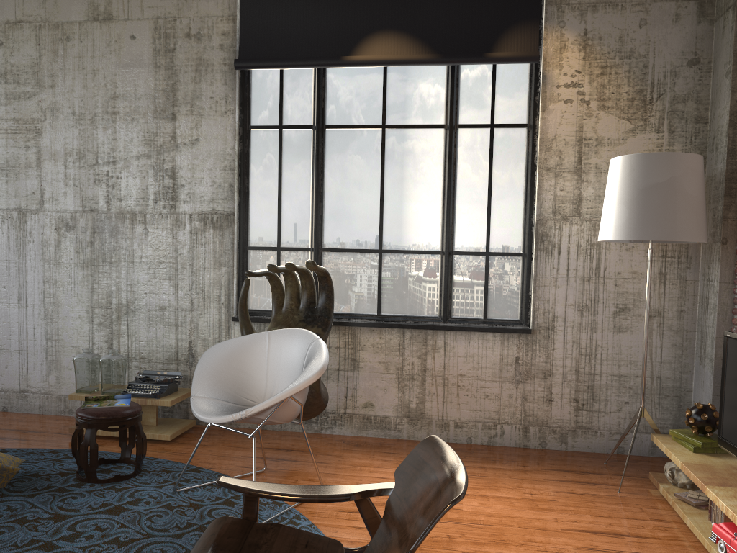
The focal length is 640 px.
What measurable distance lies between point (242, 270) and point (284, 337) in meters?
1.46

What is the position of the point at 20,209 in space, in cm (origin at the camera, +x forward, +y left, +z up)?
(577, 315, 79)

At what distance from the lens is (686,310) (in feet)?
16.2

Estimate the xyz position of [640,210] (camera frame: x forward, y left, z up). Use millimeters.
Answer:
(4125, -1761, 559)

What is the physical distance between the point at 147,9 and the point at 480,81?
9.55 feet

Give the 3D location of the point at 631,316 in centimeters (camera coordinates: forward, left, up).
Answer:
(501, -207, -15)

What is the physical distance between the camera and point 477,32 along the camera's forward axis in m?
5.03

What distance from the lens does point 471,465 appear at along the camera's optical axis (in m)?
4.72

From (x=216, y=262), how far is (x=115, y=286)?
975mm

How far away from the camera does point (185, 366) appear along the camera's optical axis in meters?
5.62

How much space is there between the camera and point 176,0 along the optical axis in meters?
5.43

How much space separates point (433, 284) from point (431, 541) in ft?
7.82

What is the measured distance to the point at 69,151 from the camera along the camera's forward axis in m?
5.66

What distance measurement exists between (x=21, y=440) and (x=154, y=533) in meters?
2.27

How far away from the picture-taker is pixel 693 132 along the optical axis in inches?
191

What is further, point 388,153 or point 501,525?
point 388,153

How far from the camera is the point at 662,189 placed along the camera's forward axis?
408cm

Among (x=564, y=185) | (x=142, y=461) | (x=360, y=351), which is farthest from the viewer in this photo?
(x=360, y=351)

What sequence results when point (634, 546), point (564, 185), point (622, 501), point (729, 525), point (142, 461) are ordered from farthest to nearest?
point (564, 185), point (142, 461), point (622, 501), point (634, 546), point (729, 525)

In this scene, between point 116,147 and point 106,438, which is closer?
point 106,438

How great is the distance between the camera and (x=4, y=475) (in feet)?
13.2

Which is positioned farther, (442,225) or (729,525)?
(442,225)

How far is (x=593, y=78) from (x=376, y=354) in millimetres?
2777
